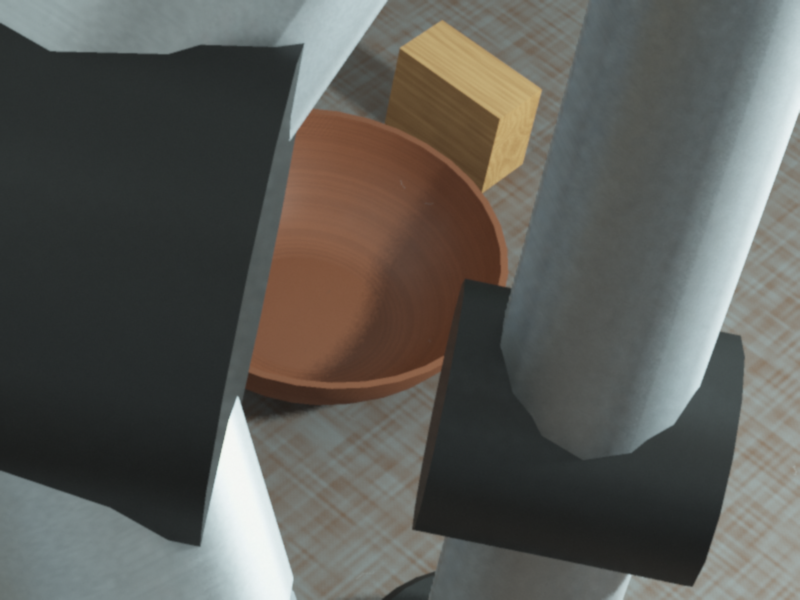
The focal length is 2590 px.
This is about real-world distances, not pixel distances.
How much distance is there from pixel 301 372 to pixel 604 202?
35.4cm

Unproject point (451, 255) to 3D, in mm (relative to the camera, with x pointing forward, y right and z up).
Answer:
(1074, 21, 18)

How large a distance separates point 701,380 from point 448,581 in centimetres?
12.7

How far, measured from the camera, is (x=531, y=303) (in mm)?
754

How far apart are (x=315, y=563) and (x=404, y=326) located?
126mm

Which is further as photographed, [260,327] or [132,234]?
[260,327]

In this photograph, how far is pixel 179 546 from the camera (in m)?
0.39

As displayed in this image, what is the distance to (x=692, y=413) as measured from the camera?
0.78m

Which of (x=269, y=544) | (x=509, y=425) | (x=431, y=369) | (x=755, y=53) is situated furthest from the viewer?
(x=431, y=369)

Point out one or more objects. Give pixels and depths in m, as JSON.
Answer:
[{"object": "block", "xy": [463, 103], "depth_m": 1.113}]

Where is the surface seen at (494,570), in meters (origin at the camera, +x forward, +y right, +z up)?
(0.830, 0.030, -0.087)

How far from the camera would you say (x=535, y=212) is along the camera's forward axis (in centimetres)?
74.5

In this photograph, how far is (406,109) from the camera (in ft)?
3.74

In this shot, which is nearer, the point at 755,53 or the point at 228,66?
the point at 228,66

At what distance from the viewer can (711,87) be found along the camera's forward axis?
0.67 meters

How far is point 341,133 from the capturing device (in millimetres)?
1090

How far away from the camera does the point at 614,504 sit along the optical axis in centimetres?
78.2

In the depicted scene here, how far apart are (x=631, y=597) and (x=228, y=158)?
2.146ft
